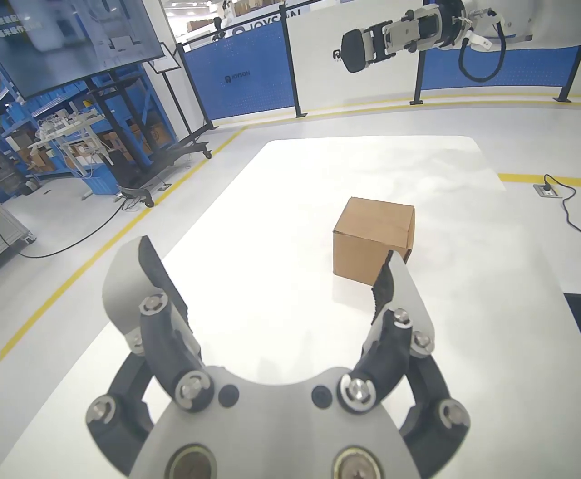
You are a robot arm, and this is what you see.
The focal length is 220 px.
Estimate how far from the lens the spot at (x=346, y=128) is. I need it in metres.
Approximately 2.42 metres
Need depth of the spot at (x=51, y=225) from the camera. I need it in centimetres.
Approximately 225 centimetres
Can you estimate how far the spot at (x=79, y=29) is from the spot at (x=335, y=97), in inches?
Approximately 103 inches
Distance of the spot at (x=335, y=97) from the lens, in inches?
Approximately 109 inches
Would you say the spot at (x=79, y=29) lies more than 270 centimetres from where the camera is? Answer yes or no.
No
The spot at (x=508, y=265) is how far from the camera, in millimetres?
Approximately 278 millimetres
